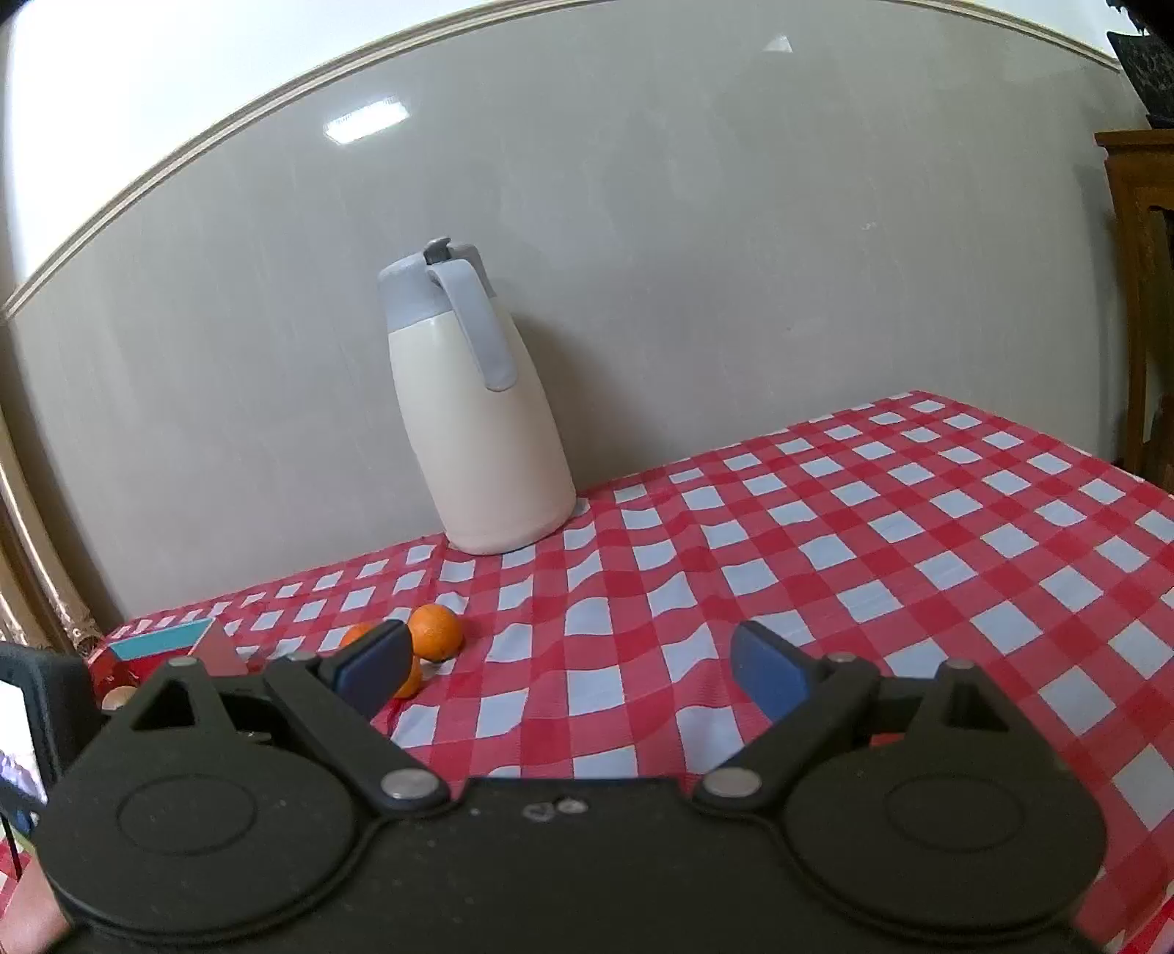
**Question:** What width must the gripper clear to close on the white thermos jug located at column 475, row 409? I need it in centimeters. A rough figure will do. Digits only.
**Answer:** 12

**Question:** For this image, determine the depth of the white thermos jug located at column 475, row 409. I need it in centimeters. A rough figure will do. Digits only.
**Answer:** 43

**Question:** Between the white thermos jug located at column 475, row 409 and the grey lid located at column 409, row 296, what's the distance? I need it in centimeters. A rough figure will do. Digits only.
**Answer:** 11

